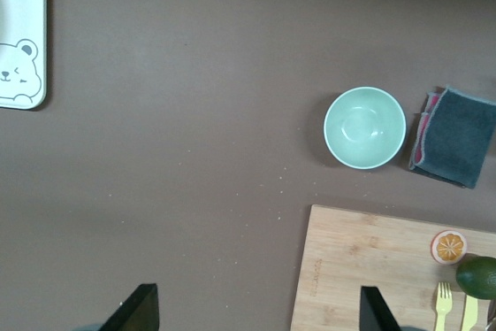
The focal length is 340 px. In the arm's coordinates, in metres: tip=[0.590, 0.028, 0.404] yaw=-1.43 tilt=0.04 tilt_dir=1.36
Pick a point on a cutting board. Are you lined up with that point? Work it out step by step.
Cutting board: at (354, 250)
Going straight down, the gripper lands at: (284, 180)
Offset right in the picture ~ 0.115 m
Offset up in the picture ~ -0.115 m
Picture right, in the arm's axes = (cos(yaw), sin(yaw)) = (cos(-1.43), sin(-1.43)) = (0.140, -0.990)
Picture up, in the arm's axes = (-sin(yaw), cos(yaw)) = (0.990, 0.140)
Move = offset right * picture right + offset up * picture up = 0.115 * (0.140, -0.990) + (-0.115) * (0.990, 0.140) = (-0.098, -0.130) m
Target = tip + move = (0.590, 0.028) + (-0.098, -0.130) = (0.492, -0.102) m
Distance to move = sqrt((-0.098)**2 + (-0.130)**2) = 0.163 m
Lined up (within 0.02 m)? 0.163 >= 0.02, so no
